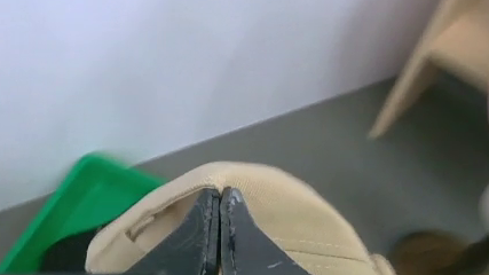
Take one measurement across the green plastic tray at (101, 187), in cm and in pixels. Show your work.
True size ≈ 18.9 cm
Opposite edges: (5, 256), (126, 167)
Apparent size = √((126 − 5)² + (256 − 167)²) = 150 px
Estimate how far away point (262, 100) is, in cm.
74.3
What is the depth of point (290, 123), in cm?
79.1
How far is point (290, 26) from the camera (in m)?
0.633
